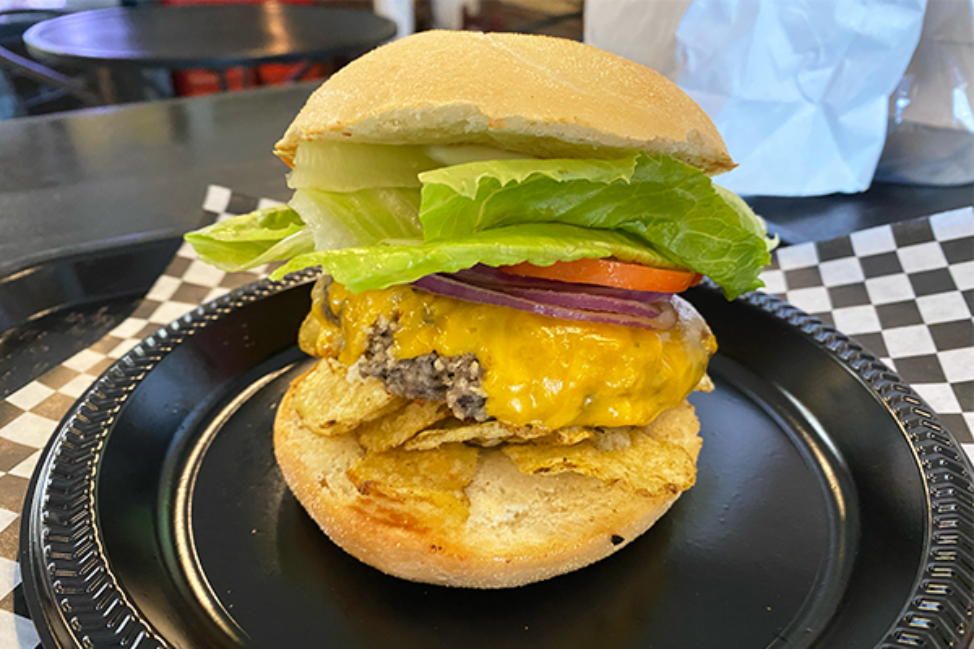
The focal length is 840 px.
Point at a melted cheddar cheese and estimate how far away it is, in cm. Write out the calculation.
Location: (525, 352)
Edges: (307, 320), (697, 382)
Size in the image = sqrt((697 - 307)**2 + (382 - 320)**2) = 395 px
Real size ~ 10.1 cm
Distance = focal length * real size / size in the image = 840 * 10.1 / 395 = 21.5 cm
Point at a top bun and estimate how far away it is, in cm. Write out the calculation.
Location: (508, 99)
Edges: (317, 90), (706, 116)
Size in the image = sqrt((706 - 317)**2 + (116 - 90)**2) = 390 px
Real size ~ 9.5 cm
Distance = focal length * real size / size in the image = 840 * 9.5 / 390 = 20.5 cm
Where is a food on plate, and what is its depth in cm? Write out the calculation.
Location: (494, 304)
Edges: (465, 586), (528, 36)
Size in the image = sqrt((528 - 465)**2 + (586 - 36)**2) = 554 px
Real size ~ 14.3 cm
Distance = focal length * real size / size in the image = 840 * 14.3 / 554 = 21.7 cm
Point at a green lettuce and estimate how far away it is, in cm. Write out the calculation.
Location: (513, 221)
Edges: (192, 236), (762, 221)
Size in the image = sqrt((762 - 192)**2 + (236 - 221)**2) = 570 px
Real size ~ 14.4 cm
Distance = focal length * real size / size in the image = 840 * 14.4 / 570 = 21.2 cm
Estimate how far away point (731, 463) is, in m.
0.26
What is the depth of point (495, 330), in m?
0.21
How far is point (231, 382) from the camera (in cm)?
28.9
